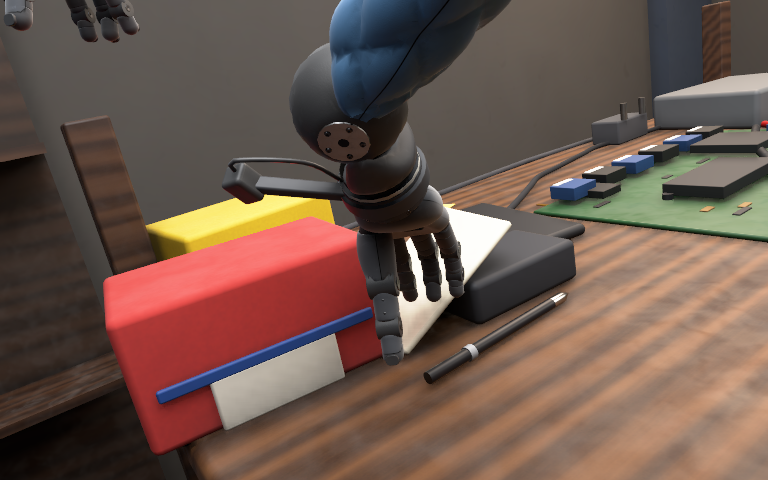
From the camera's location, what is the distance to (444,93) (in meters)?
1.717

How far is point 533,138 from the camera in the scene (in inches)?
77.81

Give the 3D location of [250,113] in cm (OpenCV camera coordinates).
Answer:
(-34.3, -32.5, 137.4)

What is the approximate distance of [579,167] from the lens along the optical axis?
1196 millimetres

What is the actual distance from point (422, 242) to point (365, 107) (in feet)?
0.737

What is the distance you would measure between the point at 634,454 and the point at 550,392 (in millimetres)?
89

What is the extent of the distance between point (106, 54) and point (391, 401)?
1089mm

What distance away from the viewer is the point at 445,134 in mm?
1741

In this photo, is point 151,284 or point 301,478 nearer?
point 301,478

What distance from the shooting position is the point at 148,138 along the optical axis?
124.8 centimetres

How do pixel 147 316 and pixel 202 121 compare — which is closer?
pixel 147 316

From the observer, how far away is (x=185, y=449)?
1.621 ft

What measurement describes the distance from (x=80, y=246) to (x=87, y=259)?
33mm

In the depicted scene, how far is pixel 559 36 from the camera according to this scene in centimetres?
198.2

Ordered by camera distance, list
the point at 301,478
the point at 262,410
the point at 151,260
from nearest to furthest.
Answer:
the point at 301,478, the point at 262,410, the point at 151,260

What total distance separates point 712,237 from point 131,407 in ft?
3.830

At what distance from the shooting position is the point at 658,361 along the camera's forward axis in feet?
1.478

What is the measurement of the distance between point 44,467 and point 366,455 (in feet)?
3.385

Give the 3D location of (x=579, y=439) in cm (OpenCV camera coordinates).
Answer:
(13.9, 14.2, 38.1)

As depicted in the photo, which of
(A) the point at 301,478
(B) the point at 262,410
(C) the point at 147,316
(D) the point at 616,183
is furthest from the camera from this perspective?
(D) the point at 616,183

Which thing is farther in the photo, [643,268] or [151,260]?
[151,260]

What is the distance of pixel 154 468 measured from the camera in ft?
4.059

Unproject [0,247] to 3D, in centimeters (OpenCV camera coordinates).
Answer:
(-73.0, 1.4, 101.8)
